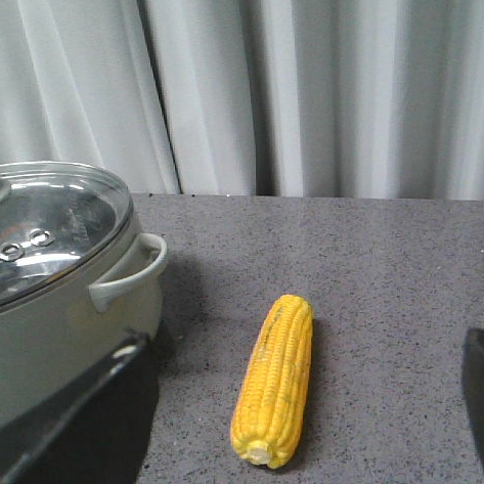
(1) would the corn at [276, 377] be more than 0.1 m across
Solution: no
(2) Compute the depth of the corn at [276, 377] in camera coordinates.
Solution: about 37.3 cm
